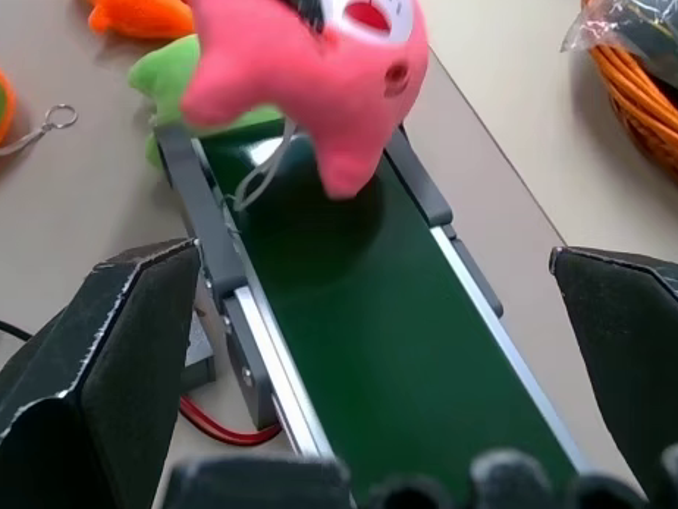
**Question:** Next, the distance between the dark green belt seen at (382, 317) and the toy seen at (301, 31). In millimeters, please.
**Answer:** 112 mm.

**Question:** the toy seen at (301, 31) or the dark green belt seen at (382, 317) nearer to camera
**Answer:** The toy.

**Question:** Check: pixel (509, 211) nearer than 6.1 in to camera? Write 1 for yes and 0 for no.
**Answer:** 0

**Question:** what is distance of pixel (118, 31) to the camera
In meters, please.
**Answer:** 0.367 m.

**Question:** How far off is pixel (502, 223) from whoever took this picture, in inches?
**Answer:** 13.5 in.

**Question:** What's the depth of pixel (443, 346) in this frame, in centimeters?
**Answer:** 22.7 cm.

